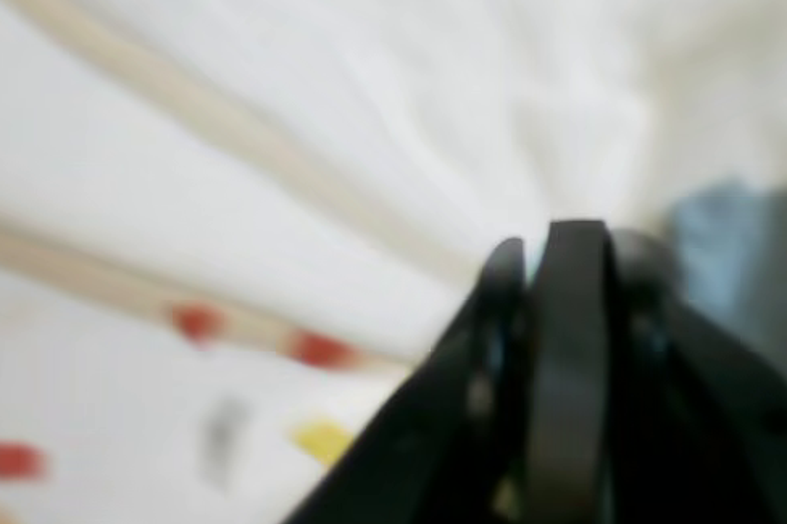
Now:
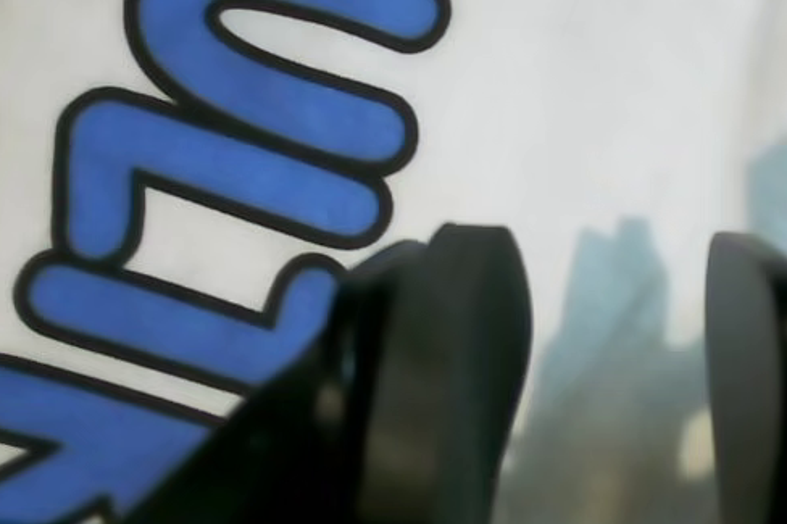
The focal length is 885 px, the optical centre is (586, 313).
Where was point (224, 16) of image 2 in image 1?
out of view
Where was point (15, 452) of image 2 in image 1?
out of view
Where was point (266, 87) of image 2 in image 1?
out of view
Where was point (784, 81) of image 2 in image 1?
out of view
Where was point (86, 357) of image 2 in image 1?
out of view
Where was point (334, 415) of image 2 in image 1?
on the gripper
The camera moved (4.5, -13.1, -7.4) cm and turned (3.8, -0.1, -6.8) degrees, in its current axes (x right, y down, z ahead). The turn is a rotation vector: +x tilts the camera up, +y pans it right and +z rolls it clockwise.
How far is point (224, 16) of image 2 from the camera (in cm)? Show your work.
Match in image 1: out of view, so can't triangulate
Depth ~ 19.7 cm
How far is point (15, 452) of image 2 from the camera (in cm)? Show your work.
Match in image 1: out of view, so can't triangulate
Depth ~ 19.0 cm
